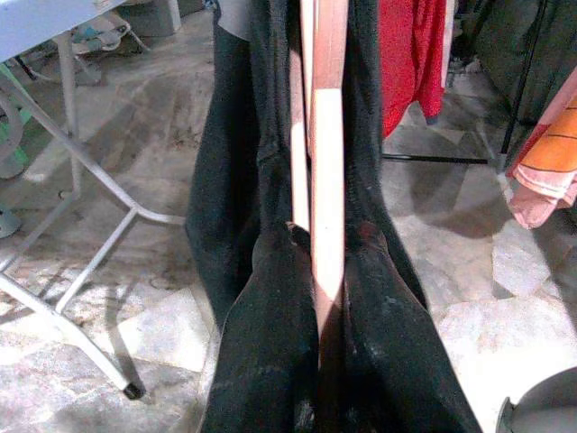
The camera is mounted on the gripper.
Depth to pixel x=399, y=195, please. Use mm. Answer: 1171 mm
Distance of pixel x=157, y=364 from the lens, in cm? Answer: 80.5 cm
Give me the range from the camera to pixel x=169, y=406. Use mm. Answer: 747 mm
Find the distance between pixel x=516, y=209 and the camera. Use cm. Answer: 77.5 cm
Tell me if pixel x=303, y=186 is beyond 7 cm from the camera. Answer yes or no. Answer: yes
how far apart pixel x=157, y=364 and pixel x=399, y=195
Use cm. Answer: 83.8 cm
